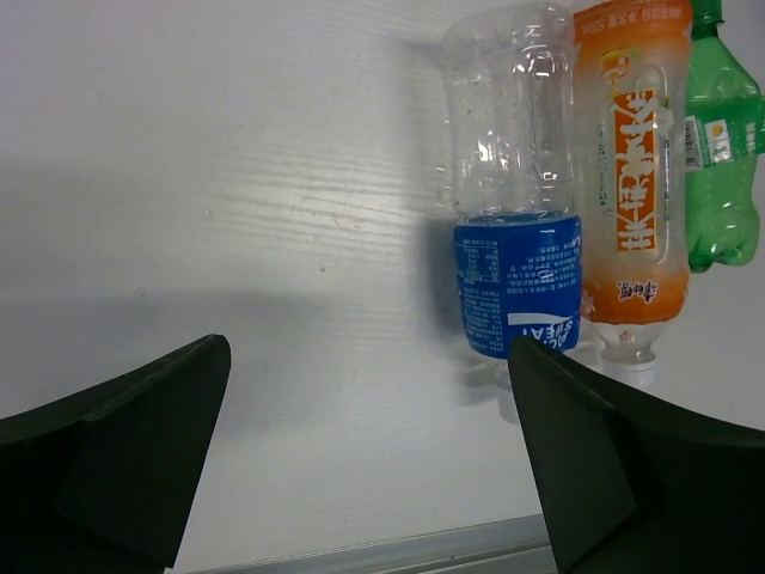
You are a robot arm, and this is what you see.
Select the object farther from the gripper's fingertips: the green bottle near (x=726, y=110) or the blue-labelled bottle near (x=508, y=56).
green bottle
To bring the orange bottle near (x=634, y=42) to the blue-labelled bottle near (x=508, y=56), should the robot move it toward the left or the right side of the image?
left
